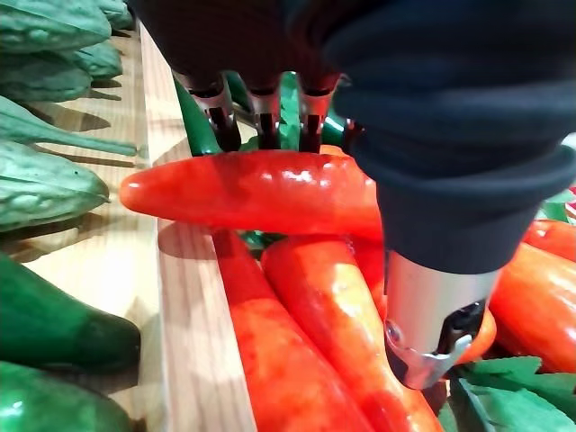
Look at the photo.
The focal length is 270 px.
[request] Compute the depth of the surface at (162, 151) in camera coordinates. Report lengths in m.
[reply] 0.127 metres
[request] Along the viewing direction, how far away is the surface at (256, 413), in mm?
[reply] 72 millimetres
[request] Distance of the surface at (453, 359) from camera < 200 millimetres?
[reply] yes
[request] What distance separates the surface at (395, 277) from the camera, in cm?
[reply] 7.2 centimetres
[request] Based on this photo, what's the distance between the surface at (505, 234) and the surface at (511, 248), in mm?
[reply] 7 millimetres
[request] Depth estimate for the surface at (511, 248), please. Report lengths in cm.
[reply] 5.9 centimetres
